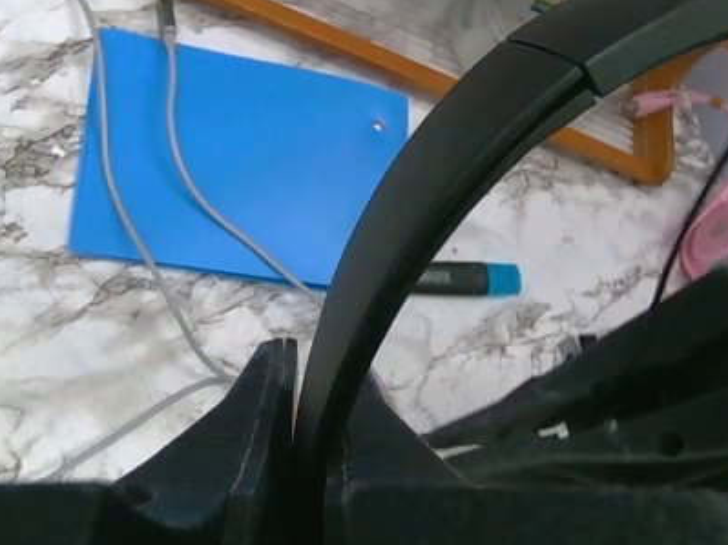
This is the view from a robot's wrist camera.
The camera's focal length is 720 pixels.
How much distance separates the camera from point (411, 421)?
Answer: 0.51 m.
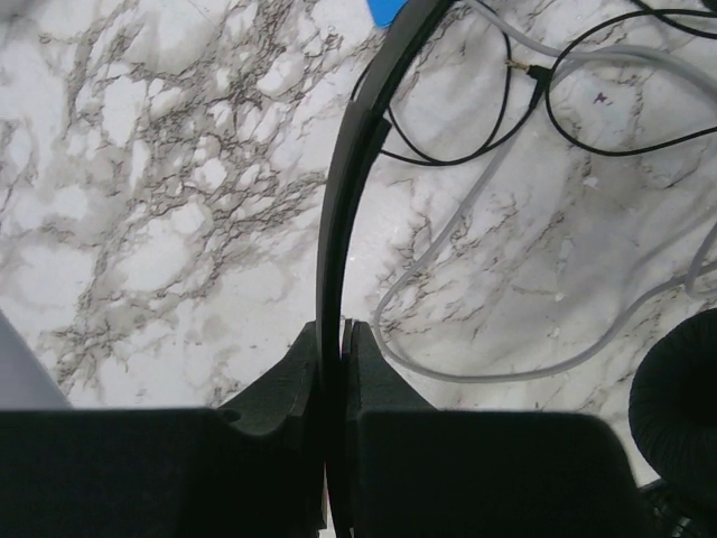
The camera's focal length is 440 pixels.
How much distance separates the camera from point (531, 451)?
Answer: 0.03 m.
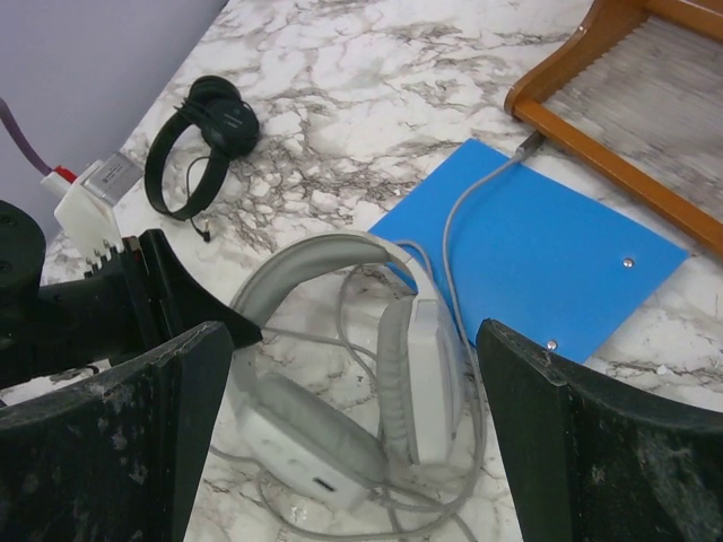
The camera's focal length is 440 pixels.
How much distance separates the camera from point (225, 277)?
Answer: 0.49 m.
